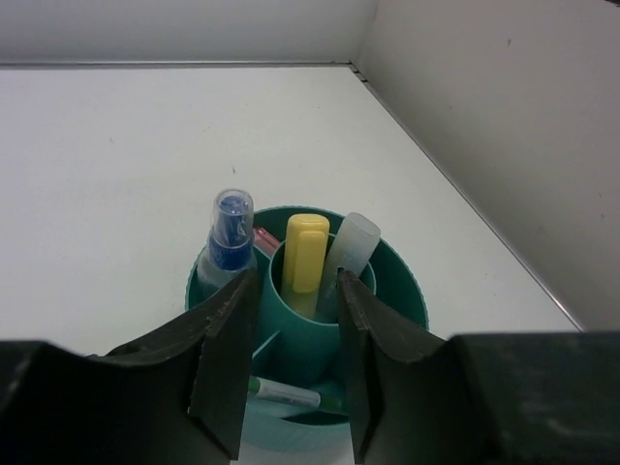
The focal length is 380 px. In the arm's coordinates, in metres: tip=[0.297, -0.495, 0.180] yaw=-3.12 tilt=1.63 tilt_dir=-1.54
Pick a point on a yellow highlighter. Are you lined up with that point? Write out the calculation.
Yellow highlighter: at (306, 230)
Going straight down, the gripper lands at: (240, 416)
Gap right in the image: about 0.010 m
Gap up in the image: about 0.052 m
Image right, in the arm's axes = (cos(yaw), sin(yaw)) = (cos(-3.12), sin(-3.12)) = (-1.000, -0.022)
Image up, in the arm's axes = (-sin(yaw), cos(yaw)) = (0.022, -1.000)
Move = gap right * image right + gap up * image up = 0.010 * (-1.000, -0.022) + 0.052 * (0.022, -1.000) = (-0.009, -0.052) m
Target = tip + move = (0.297, -0.495) + (-0.009, -0.052) = (0.288, -0.547) m
Length of the move = sqrt((-0.009)^2 + (-0.052)^2) = 0.053 m
Lined up (within 0.02 m)? 0.053 >= 0.02, so no
